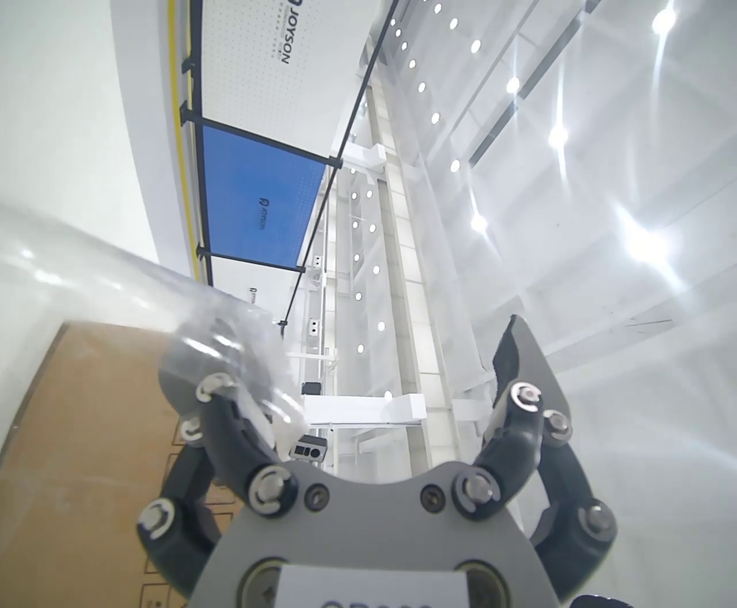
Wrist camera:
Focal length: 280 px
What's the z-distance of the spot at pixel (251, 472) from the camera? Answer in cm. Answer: 6.4 centimetres
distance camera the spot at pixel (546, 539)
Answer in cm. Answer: 6.2 centimetres
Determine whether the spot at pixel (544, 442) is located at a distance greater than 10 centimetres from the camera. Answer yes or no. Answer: no
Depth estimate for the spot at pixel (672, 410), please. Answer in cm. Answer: 329.3 centimetres
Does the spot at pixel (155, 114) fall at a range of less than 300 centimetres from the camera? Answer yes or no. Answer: yes
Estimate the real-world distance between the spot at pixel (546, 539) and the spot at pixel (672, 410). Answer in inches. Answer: 205.5 inches
